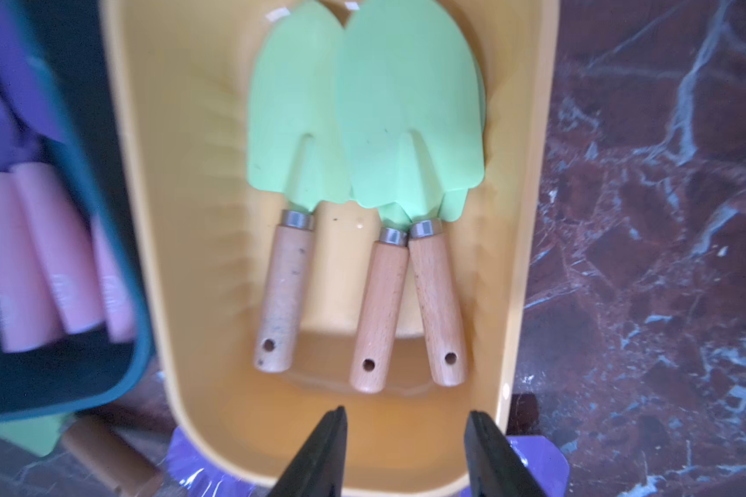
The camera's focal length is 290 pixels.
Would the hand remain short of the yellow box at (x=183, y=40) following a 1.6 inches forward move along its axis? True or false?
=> True.
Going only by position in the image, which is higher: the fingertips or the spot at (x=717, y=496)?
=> In the image, the fingertips appear higher than the spot at (x=717, y=496).
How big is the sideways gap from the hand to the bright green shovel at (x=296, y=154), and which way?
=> Should be 2.5 inches to the left.
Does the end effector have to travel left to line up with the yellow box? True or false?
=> True.
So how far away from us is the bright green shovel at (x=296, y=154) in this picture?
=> 6.7 inches, roughly.
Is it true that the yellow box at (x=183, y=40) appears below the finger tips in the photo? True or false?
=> False.
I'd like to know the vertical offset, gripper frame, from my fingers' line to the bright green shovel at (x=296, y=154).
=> Should be 2.4 inches up.
